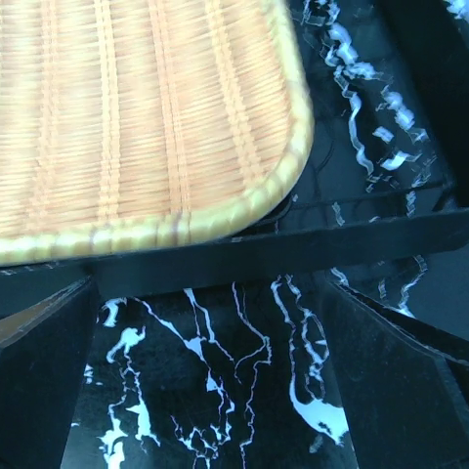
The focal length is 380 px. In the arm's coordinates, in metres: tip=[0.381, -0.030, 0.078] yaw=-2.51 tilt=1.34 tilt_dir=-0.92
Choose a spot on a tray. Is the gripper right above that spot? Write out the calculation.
Tray: at (148, 127)
Spot straight below the gripper: (216, 323)
Gap right in the picture ≈ -0.029 m
Gap up in the picture ≈ 0.084 m
Picture right, in the arm's axes = (cos(yaw), sin(yaw)) = (cos(-2.51), sin(-2.51)) = (-0.807, -0.590)
Picture up, in the arm's axes = (-sin(yaw), cos(yaw)) = (0.590, -0.807)
Move = gap right · picture right + gap up · picture up = -0.029 · (-0.807, -0.590) + 0.084 · (0.590, -0.807) = (0.073, -0.051) m
Goal = tip + move = (0.381, -0.030) + (0.073, -0.051) = (0.454, -0.081) m
Length of the move = √(0.073² + (-0.051)²) = 0.089 m
Lined up (within 0.02 m)? 0.089 ≥ 0.02, so no
